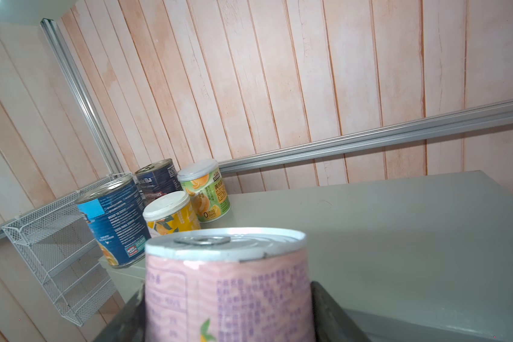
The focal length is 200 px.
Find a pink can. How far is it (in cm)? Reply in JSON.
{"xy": [228, 299], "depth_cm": 6.0}
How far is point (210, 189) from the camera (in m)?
0.34
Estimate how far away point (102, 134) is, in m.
0.76
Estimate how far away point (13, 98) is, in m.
0.58
